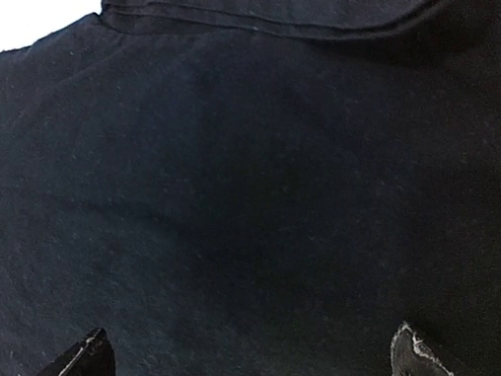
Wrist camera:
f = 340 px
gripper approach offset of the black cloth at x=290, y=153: 1.8 inches
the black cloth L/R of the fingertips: right
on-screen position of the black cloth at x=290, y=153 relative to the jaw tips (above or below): above
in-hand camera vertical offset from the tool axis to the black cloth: up: 1.8 inches
